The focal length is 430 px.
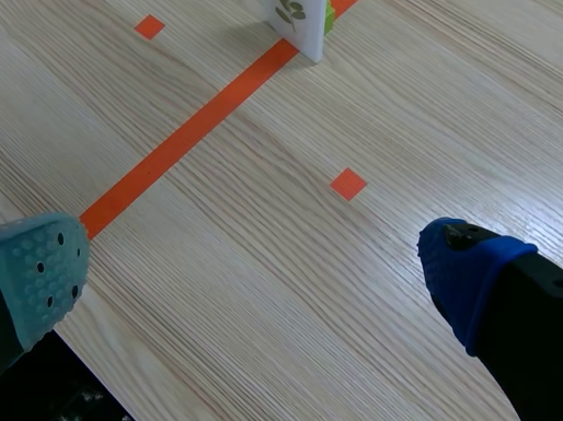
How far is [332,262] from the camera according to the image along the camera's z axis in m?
0.295

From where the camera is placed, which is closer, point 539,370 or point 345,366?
point 539,370

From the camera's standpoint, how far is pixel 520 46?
1.168 ft

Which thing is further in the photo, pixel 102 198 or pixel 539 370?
pixel 102 198

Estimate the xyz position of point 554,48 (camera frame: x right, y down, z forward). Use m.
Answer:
(0.230, -0.137, 0.354)

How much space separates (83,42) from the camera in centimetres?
37.1

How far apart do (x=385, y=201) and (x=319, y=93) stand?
105 millimetres

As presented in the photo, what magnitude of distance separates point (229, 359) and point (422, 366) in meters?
0.123

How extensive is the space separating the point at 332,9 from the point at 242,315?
254mm

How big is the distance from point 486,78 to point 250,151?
7.96 inches

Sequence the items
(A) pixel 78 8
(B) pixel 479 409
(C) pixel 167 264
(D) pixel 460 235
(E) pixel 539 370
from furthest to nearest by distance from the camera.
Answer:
1. (A) pixel 78 8
2. (C) pixel 167 264
3. (B) pixel 479 409
4. (D) pixel 460 235
5. (E) pixel 539 370

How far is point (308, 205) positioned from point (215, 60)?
151 mm

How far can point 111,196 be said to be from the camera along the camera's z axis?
12.55 inches

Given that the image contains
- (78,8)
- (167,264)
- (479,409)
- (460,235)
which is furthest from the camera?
(78,8)

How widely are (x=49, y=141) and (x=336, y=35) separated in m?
0.248

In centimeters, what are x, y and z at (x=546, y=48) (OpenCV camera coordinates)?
(22.3, -13.7, 35.4)

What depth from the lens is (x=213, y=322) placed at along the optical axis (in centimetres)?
28.2

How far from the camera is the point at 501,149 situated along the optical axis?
0.321 m

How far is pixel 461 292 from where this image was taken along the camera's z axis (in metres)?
0.097

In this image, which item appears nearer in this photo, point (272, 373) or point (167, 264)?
point (272, 373)

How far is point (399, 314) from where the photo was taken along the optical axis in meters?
0.280

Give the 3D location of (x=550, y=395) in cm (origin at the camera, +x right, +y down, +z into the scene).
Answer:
(4.8, 3.3, 7.3)

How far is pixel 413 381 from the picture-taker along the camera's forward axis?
265mm
